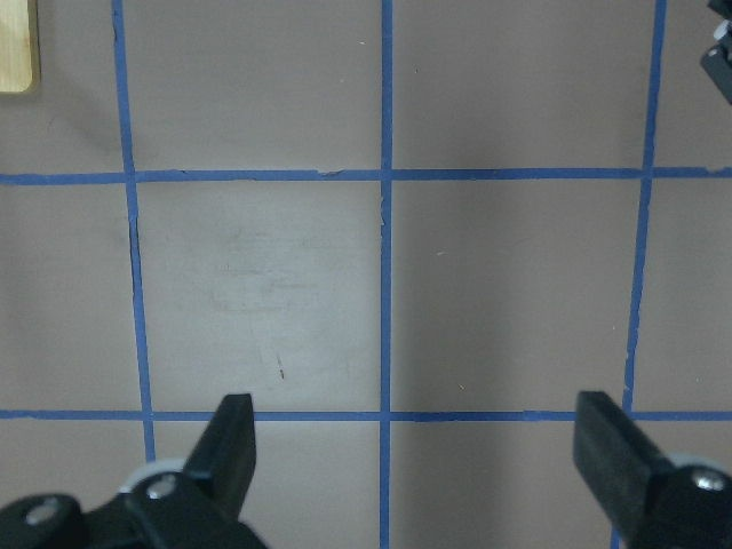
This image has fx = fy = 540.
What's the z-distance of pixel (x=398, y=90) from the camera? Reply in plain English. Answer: That's 479 mm.
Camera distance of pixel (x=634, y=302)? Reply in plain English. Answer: 509 mm, roughly.
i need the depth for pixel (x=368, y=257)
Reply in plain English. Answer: The depth is 506 mm.
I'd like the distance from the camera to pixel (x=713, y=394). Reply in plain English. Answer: I'd estimate 523 mm.
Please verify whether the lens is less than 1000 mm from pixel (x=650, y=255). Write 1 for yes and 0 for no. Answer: 1
